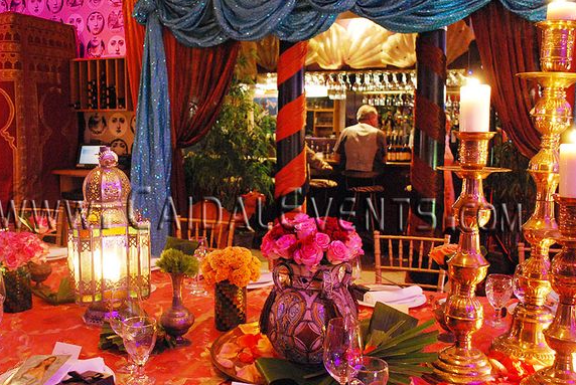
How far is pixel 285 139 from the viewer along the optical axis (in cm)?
528

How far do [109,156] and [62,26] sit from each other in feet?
15.6

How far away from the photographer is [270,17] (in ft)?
16.0

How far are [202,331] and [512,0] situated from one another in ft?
11.3

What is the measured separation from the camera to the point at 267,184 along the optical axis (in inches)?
240

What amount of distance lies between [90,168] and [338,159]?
9.20 feet

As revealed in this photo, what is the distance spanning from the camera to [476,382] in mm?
1582

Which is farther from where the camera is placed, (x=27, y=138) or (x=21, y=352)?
(x=27, y=138)

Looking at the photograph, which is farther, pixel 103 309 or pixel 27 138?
pixel 27 138

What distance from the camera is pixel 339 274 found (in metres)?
1.65

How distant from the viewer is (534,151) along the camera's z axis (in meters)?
4.46

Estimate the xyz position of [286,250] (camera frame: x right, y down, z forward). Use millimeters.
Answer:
(-4, 152, 1607)

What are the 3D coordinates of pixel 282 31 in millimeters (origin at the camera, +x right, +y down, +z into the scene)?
(-44, -1285, 4945)

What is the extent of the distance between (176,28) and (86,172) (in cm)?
182

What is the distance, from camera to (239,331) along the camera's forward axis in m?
1.88

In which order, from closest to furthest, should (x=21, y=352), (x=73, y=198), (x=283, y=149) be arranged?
(x=21, y=352) < (x=283, y=149) < (x=73, y=198)

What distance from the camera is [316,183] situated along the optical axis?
23.0 ft

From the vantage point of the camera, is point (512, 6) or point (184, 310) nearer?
point (184, 310)

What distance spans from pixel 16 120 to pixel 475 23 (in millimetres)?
4265

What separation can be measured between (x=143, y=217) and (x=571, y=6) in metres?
1.47

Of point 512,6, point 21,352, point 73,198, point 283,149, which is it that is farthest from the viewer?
point 73,198

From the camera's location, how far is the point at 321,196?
710 centimetres

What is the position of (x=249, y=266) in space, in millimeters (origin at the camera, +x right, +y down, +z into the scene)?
(-122, 234, 1940)
